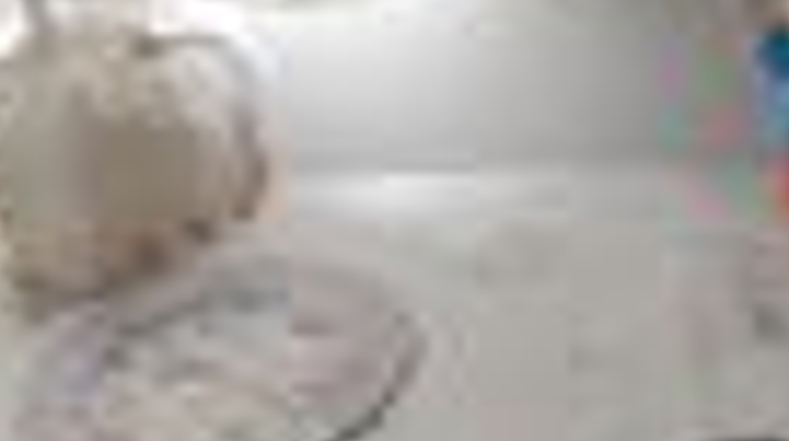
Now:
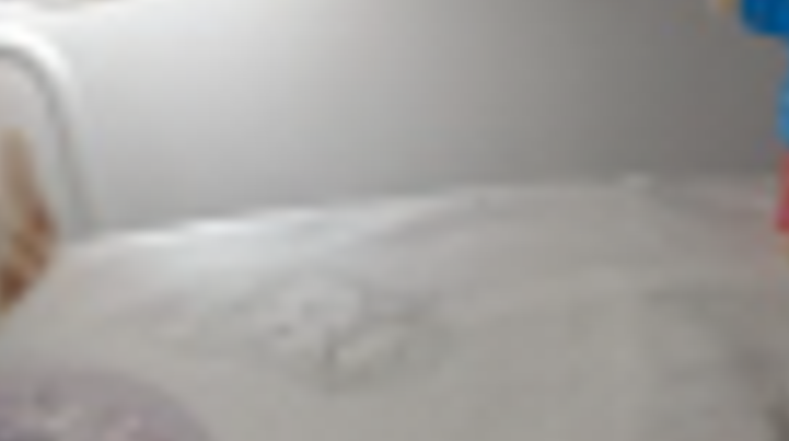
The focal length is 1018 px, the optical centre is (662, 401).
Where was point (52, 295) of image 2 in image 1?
[273, 217]
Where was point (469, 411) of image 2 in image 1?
[572, 296]
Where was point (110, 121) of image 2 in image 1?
[287, 99]
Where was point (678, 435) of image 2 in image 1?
[697, 314]
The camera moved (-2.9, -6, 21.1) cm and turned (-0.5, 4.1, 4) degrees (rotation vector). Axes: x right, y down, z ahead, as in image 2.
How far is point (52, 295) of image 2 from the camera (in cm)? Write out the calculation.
Same point in image 1: (273, 217)
Lens distortion: too large to triangulate
Depth ≈ 41.5 cm
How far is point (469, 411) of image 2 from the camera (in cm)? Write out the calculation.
Same point in image 1: (572, 296)
Lens distortion: small
Corrected for the turn = (572, 296) rotated by (0.5, -4.1, -4) degrees = (490, 295)
Disparity in y = 295 − 411 = -116 px
Pixels from centre = 295 − 401 = -106 px
Depth = (focal length × move down − pixels from centre × move ahead) ÷ disparity = (1018 × (-6) − (-106) × 21.1) ÷ (-116) = (-6108 − (-2236.6)) ÷ (-116) = -3871.4 ÷ (-116) = 33.4 cm
